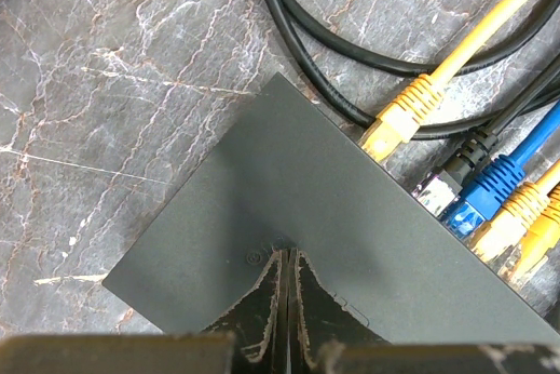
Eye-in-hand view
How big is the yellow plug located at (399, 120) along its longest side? Around 32 mm.
